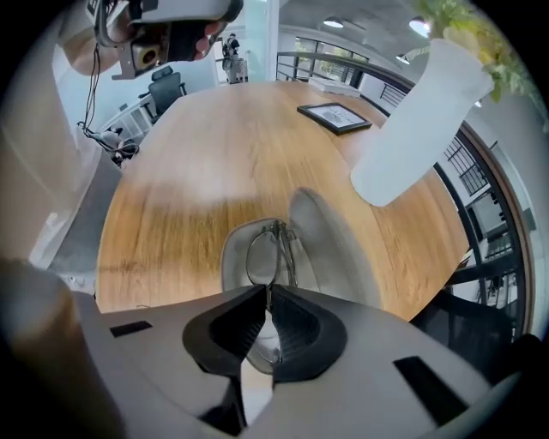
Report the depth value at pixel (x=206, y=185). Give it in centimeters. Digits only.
19.5
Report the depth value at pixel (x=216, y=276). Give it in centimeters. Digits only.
14.2
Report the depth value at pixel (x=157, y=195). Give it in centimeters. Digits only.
18.7
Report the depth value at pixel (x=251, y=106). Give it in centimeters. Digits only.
31.5
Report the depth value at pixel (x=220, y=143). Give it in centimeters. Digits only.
23.9
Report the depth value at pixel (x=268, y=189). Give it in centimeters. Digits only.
19.4
